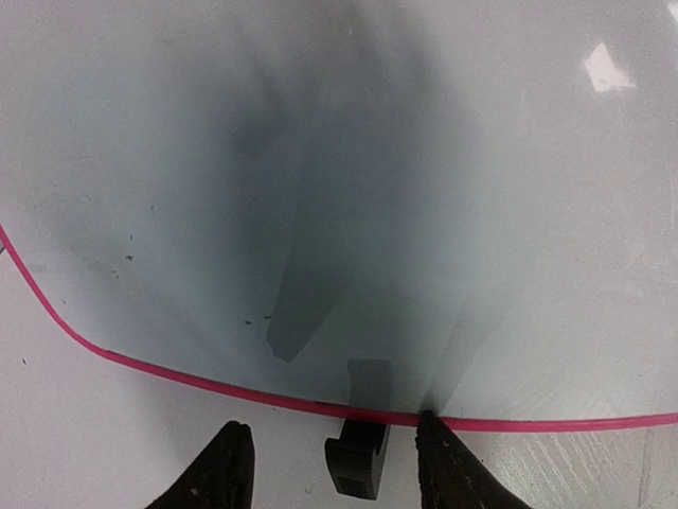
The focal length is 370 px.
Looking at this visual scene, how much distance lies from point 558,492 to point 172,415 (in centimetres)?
15.8

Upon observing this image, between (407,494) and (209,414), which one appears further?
(209,414)

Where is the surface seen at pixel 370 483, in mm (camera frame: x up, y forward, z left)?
(-68, 94, -12)

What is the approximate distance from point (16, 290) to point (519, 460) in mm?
300

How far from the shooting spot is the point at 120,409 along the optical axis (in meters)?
0.14

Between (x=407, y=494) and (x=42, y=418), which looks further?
(x=42, y=418)

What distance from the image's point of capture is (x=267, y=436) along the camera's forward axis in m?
0.13

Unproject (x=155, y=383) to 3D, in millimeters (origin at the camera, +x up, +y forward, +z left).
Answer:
(-57, 143, 78)

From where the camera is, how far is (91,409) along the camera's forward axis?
146 mm

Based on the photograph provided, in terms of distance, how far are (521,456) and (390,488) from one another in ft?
0.16

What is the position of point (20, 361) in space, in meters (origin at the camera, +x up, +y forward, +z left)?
(-0.067, 0.168, 0.197)

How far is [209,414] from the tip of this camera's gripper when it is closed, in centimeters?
6.7

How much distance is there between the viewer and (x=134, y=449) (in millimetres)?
136

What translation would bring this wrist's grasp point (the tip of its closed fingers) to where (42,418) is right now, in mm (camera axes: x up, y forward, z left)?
(-43, 58, 169)

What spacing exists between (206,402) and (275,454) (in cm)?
3.6

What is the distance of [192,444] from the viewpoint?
131mm

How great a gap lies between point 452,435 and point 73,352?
0.19 meters

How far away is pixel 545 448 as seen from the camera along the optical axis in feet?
0.34

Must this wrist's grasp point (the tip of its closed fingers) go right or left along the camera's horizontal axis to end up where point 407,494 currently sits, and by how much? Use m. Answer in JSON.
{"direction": "right", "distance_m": 0.025}

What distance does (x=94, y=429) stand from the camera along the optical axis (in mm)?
142

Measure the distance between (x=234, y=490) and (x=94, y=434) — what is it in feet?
0.37

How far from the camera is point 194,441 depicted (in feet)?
0.43

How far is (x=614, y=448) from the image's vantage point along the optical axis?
9.5 cm
